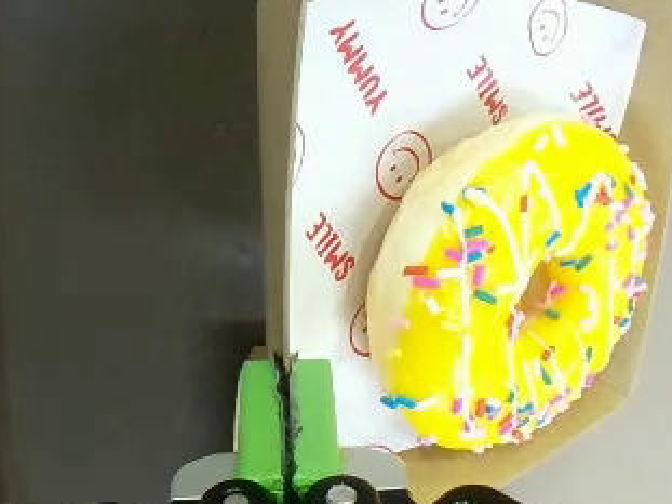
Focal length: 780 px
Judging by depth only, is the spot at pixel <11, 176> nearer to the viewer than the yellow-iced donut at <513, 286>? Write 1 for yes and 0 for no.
0
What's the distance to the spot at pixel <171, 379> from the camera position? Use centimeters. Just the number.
38.1
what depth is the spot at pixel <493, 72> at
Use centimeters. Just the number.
15.8
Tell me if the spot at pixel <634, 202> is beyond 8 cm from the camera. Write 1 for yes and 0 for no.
1
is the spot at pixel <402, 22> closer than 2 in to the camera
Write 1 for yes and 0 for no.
0
